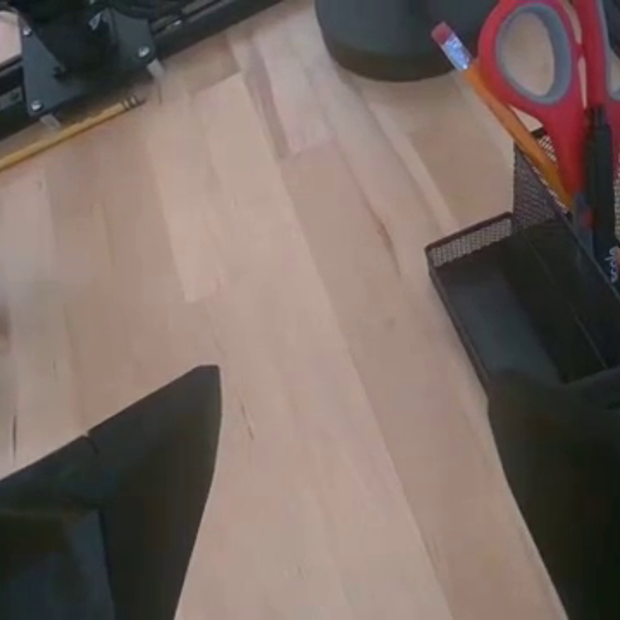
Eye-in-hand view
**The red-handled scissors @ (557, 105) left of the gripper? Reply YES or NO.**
NO.

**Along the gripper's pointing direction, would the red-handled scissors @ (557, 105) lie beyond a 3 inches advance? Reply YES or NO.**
YES.

